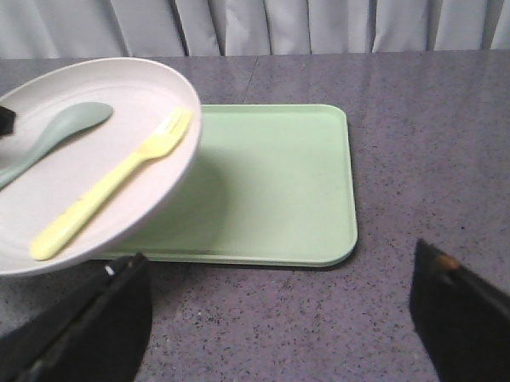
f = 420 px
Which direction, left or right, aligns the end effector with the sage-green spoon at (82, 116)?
Pretty sure it's left.
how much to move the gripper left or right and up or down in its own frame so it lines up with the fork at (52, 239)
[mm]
Move the gripper 156 mm to the left and 80 mm down.
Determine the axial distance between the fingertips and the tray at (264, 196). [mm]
About 284 mm, forward only.
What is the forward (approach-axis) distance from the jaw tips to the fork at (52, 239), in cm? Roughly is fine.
16 cm or so.
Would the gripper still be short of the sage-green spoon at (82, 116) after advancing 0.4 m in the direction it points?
No
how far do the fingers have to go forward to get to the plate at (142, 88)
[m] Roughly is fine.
That'd be 0.30 m.
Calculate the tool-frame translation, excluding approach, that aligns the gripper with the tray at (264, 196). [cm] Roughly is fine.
To line the gripper up with the tray at (264, 196) in its own frame, it should move 1 cm to the left and 10 cm down.
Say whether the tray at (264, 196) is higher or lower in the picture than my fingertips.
In the picture, the tray at (264, 196) appears higher than the fingertips.
